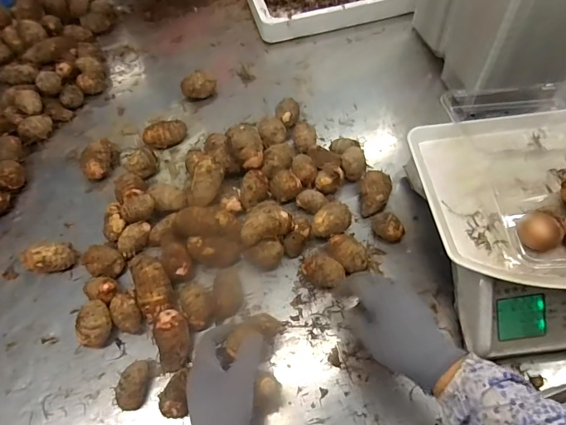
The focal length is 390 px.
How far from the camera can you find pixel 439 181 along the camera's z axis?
51.2 centimetres

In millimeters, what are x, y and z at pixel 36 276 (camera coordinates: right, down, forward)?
(-373, 97, 576)

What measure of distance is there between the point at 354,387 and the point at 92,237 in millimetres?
449

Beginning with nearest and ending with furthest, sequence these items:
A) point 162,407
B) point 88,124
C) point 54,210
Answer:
point 162,407 → point 54,210 → point 88,124

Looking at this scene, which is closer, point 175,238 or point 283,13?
point 175,238

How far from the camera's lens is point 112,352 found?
1.710 feet

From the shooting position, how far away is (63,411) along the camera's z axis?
0.484m

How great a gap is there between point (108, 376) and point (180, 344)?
0.114 metres

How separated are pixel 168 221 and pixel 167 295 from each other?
0.114 meters

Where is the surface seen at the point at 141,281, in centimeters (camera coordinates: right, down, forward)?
(-19.1, 9.3, 52.0)

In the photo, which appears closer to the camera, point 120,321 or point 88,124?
point 120,321

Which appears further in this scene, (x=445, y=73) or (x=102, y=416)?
(x=445, y=73)

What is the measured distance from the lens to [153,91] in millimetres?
755

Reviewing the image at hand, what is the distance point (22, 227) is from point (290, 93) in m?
0.525

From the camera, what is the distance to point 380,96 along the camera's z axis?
751 millimetres

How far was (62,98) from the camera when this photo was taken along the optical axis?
714 millimetres

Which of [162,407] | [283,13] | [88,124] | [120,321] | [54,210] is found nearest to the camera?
[162,407]

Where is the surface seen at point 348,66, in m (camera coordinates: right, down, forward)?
(0.130, -0.290, 0.791)

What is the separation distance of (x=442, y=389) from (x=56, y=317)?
0.505 metres

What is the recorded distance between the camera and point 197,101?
0.735 meters

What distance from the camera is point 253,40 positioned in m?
0.840

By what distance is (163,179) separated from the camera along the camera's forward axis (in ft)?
2.143

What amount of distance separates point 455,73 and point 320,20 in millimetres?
290
